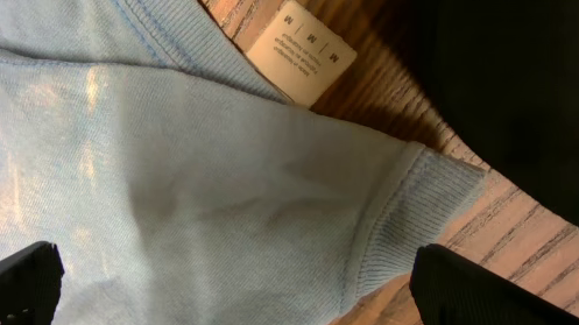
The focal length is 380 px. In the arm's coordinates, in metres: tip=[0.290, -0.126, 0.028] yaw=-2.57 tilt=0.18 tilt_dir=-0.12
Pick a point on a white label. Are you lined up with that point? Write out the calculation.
White label: pixel (301, 55)
Going straight down, the gripper lands at: (250, 200)
Gap right in the picture ≈ 0.014 m
Gap up in the picture ≈ 0.047 m
Picture right, in the arm's axes = (cos(yaw), sin(yaw)) = (cos(-2.57), sin(-2.57)) = (-0.841, -0.541)
Picture up, in the arm's axes = (-sin(yaw), cos(yaw)) = (0.541, -0.841)
Move = gap right × picture right + gap up × picture up = 0.014 × (-0.841, -0.541) + 0.047 × (0.541, -0.841) = (0.014, -0.047) m
New position = tip + move = (0.290, -0.126) + (0.014, -0.047) = (0.304, -0.173) m
Distance to move = √(0.014² + (-0.047)²) = 0.049 m
Lined up (within 0.02 m)? 0.049 ≥ 0.02, so no
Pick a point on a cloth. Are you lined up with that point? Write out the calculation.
Cloth: pixel (80, 126)
Going straight down, the gripper lands at: (250, 200)
Gap right in the picture ≈ -0.060 m
Gap up in the picture ≈ 0.021 m
Picture right, in the arm's axes = (cos(yaw), sin(yaw)) = (cos(-2.57), sin(-2.57)) = (-0.841, -0.541)
Picture up, in the arm's axes = (-sin(yaw), cos(yaw)) = (0.541, -0.841)
Move = gap right × picture right + gap up × picture up = -0.060 × (-0.841, -0.541) + 0.021 × (0.541, -0.841) = (0.062, 0.015) m
New position = tip + move = (0.290, -0.126) + (0.062, 0.015) = (0.352, -0.111) m
Distance to move = √(0.062² + 0.015²) = 0.064 m
Lined up (within 0.02 m)? 0.064 ≥ 0.02, so no
